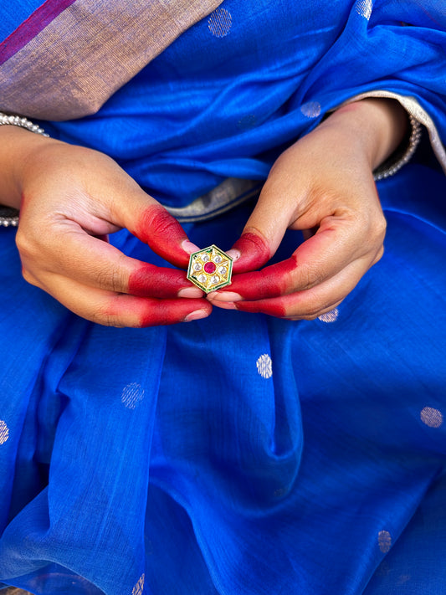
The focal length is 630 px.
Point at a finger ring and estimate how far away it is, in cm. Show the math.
Location: (210, 269)
Edges: (187, 277), (232, 260)
Apparent size = √((232 - 187)² + (277 - 260)²) = 48 px
True size ≈ 2.4 cm
Distance = focal length · true size / apparent size = 630 · 2.4 / 48 = 31.5 cm
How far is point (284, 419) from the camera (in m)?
0.37
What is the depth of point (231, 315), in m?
0.39
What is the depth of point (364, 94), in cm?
41.4
